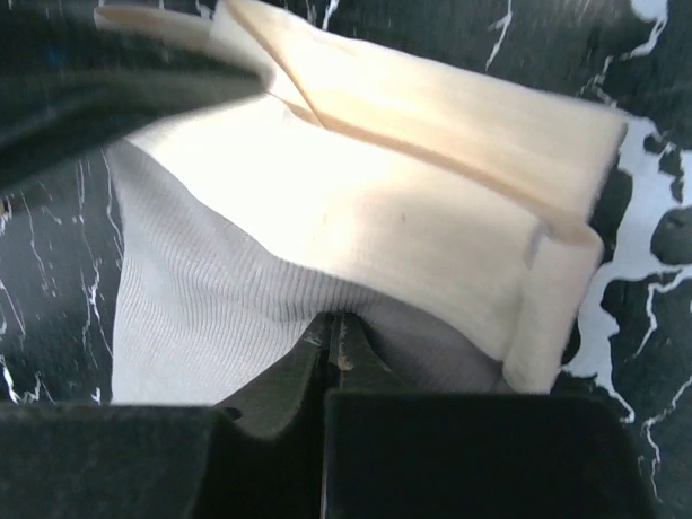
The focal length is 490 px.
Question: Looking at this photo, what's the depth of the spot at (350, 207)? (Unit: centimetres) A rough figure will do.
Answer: 13 centimetres

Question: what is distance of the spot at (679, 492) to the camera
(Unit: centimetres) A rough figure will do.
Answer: 12 centimetres

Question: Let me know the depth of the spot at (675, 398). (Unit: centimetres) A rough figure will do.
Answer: 11 centimetres

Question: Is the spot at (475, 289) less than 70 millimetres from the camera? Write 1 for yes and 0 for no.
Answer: 0

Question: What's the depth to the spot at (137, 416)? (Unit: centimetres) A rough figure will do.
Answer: 3 centimetres

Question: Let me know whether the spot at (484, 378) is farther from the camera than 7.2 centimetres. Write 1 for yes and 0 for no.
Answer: 1

